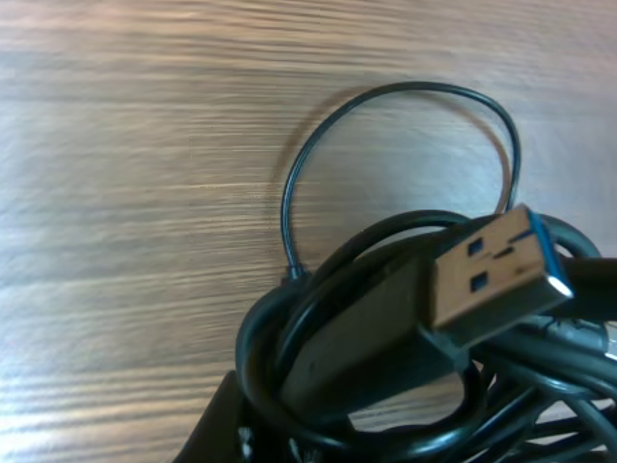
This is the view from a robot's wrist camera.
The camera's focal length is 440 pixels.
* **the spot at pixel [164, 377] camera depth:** 179 mm.
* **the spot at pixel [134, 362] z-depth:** 174 mm.
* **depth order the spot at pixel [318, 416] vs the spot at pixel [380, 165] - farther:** The spot at pixel [380, 165].
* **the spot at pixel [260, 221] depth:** 183 mm.
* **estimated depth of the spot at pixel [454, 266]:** 82 mm.
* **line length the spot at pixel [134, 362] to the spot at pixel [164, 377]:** 14 mm.
